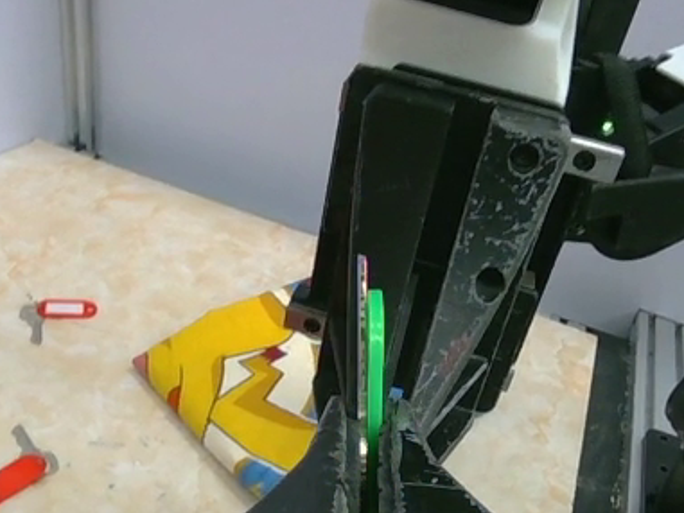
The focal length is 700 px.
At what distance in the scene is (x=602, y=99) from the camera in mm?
262

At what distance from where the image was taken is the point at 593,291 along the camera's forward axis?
0.789 m

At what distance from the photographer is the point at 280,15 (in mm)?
791

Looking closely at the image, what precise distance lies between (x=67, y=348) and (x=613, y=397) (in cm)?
49.4

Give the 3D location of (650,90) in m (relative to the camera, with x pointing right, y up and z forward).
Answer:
(0.134, 0.072, 0.307)

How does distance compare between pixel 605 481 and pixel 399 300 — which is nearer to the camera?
pixel 399 300

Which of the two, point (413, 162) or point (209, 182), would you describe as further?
point (209, 182)

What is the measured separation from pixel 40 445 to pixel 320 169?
476mm

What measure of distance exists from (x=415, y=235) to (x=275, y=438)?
13.72 inches

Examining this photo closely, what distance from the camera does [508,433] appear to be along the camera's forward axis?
57.3 centimetres

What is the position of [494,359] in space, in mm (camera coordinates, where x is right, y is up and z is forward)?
(46, -31, 208)

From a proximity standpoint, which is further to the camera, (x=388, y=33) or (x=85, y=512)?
(x=85, y=512)

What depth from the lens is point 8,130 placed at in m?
0.845

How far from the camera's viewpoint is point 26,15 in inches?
32.35

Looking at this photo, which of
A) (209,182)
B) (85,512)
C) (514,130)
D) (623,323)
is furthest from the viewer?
(209,182)

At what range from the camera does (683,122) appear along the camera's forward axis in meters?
0.275

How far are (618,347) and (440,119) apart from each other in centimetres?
63.7

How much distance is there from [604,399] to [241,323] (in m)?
0.347

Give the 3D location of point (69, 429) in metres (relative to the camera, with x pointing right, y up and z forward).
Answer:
(-0.197, -0.125, 0.501)

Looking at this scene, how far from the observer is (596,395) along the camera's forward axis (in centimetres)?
65.1

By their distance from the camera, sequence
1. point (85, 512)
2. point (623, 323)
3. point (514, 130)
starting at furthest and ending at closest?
point (623, 323) → point (85, 512) → point (514, 130)

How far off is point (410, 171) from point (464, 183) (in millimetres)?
16

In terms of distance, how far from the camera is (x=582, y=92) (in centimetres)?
26.1
